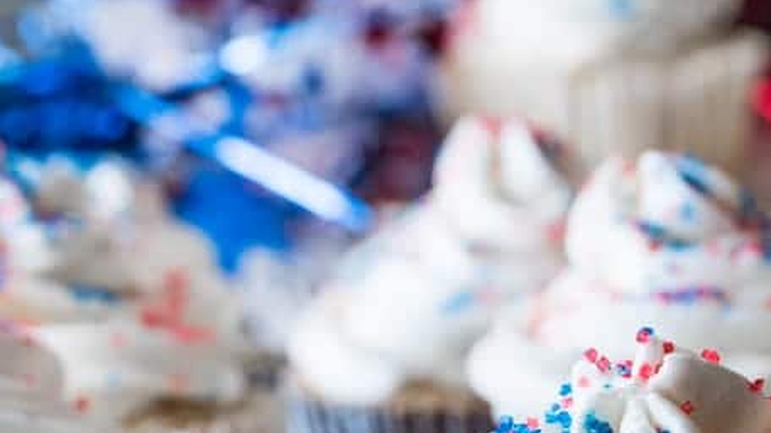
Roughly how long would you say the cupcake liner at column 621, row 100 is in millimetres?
I'd say 56 mm.

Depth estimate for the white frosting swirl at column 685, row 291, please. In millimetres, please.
Roughly 427 mm from the viewpoint.

